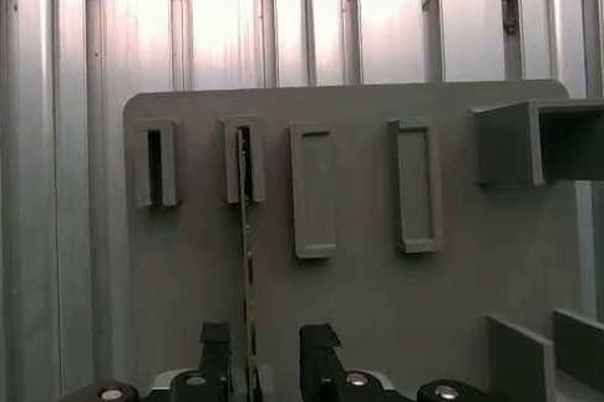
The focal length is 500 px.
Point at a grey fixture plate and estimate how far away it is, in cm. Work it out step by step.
Location: (406, 313)
Edge pixels: (131, 272), (578, 255)
Span in pixels = √((578 − 131)² + (272 − 255)²) = 447 px
Physical span ≈ 20.6 cm
Distance from the camera = focal length × physical span / span in pixels = 500 × 20.6 / 447 = 23.0 cm
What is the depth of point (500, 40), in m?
0.236
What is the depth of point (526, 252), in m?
0.226
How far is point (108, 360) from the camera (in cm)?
22.5
